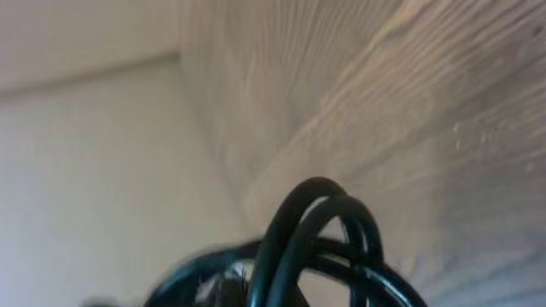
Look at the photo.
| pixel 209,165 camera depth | 94 centimetres |
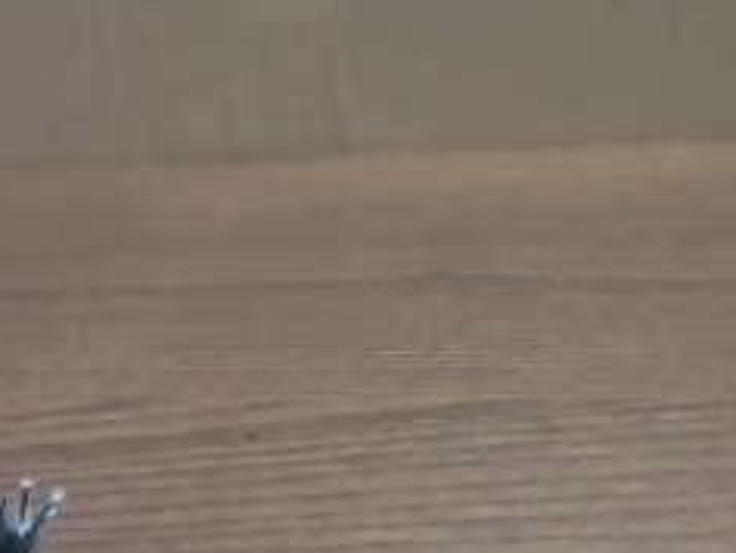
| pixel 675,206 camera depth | 53 centimetres |
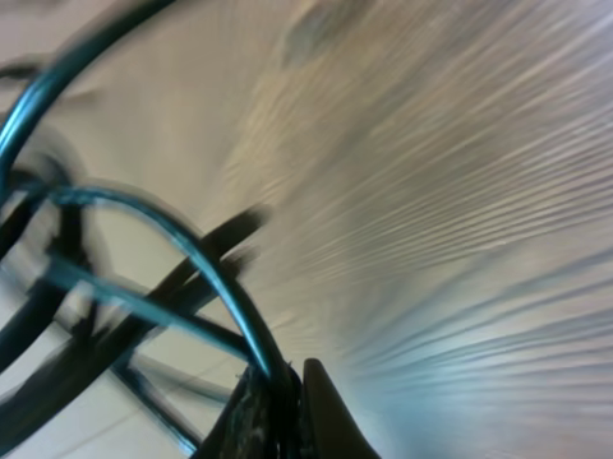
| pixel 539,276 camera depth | 18 centimetres |
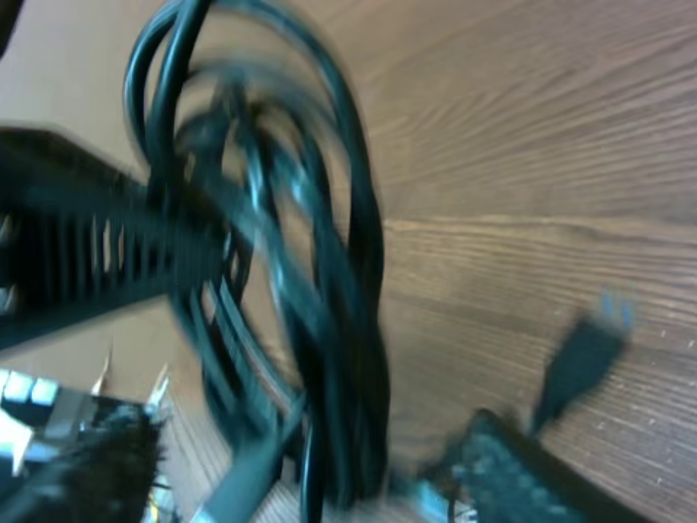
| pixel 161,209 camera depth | 14 centimetres |
